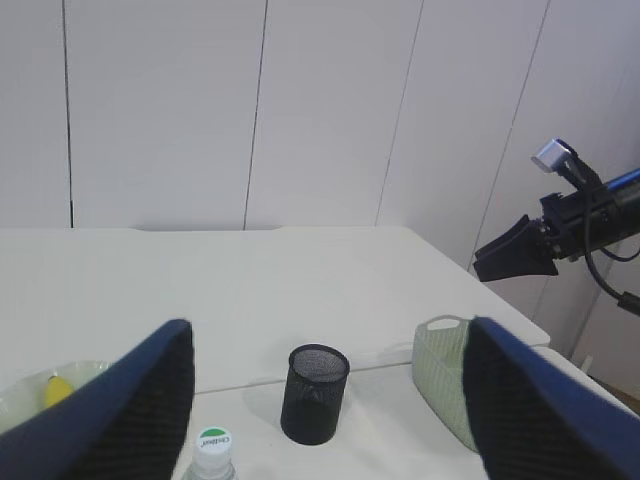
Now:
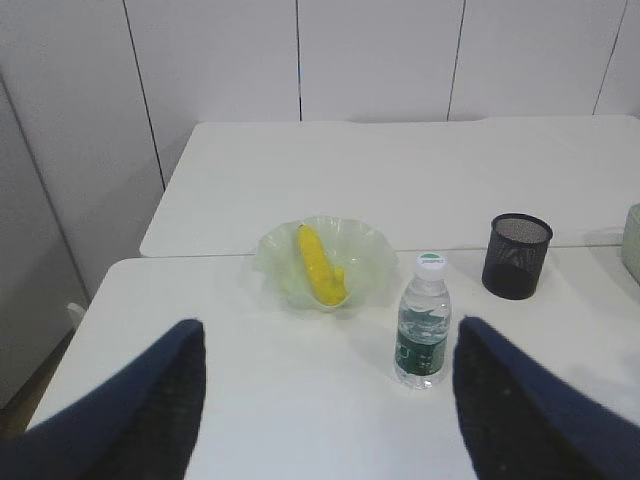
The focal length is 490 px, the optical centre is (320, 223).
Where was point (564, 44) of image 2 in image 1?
[347, 162]
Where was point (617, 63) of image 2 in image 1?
[391, 181]
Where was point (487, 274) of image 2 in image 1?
[286, 415]
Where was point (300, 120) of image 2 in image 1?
[71, 227]
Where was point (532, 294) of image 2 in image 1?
[333, 434]
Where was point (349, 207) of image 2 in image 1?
[125, 339]
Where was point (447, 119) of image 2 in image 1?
[243, 227]
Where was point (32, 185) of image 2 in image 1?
out of view
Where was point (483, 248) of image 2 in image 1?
[281, 381]
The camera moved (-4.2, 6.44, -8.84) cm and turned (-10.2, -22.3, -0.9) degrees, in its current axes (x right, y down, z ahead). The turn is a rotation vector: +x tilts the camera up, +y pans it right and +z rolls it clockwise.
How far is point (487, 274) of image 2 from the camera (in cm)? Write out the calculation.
Same point in image 1: (286, 415)
Lens distortion: small
With the camera's turn undone = (286, 415) rotated by (10.2, 22.3, 0.9) degrees = (477, 327)
Parallax in y = 327 - 274 = 53 px
Pixels from centre = 327 - 223 = 104 px
Depth = (focal length * move down - pixels from centre * move ahead) / parallax = (490 * 6.44 - 104 * (-8.84)) / 53 = (3155.6 - (-919.36)) / 53 = 4074.96 / 53 = 76.9 cm
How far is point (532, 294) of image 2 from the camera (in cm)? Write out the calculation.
Same point in image 1: (333, 434)
Lens distortion: small
With the camera's turn undone = (333, 434) rotated by (10.2, 22.3, 0.9) degrees = (527, 351)
Parallax in y = 351 - 294 = 57 px
Pixels from centre = 351 - 223 = 128 px
Depth = (focal length * move down - pixels from centre * move ahead) / parallax = (490 * 6.44 - 128 * (-8.84)) / 57 = (3155.6 - (-1131.52)) / 57 = 4287.12 / 57 = 75.2 cm
